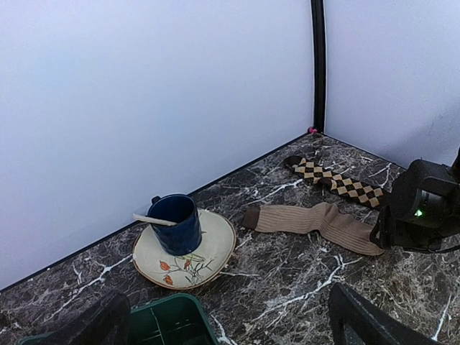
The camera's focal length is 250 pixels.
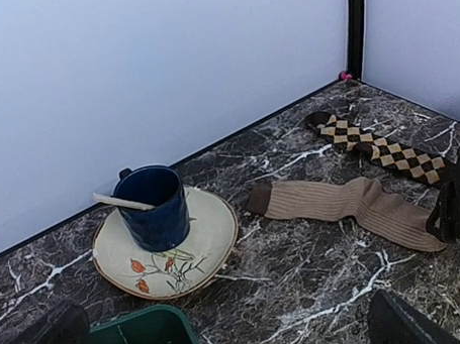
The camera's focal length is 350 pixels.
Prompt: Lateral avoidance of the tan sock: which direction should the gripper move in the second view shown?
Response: left

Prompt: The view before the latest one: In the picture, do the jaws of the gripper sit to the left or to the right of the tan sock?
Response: left

